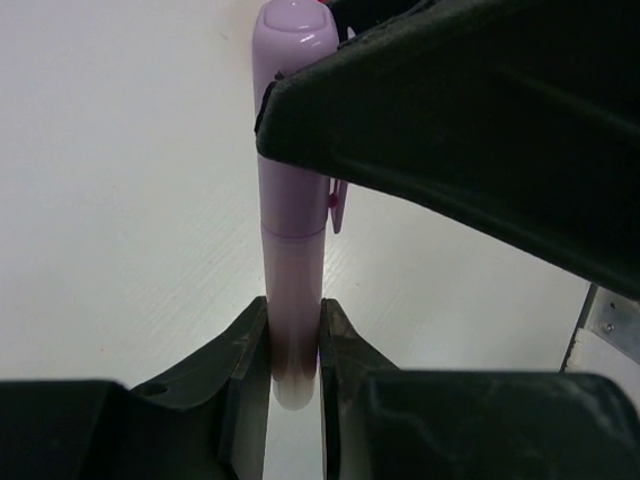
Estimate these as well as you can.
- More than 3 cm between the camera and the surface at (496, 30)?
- Yes
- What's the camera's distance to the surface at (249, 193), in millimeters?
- 415 mm
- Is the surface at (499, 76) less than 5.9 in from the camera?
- Yes
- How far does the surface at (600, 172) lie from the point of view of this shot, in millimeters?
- 73 mm
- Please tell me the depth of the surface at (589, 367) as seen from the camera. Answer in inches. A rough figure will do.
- 16 in
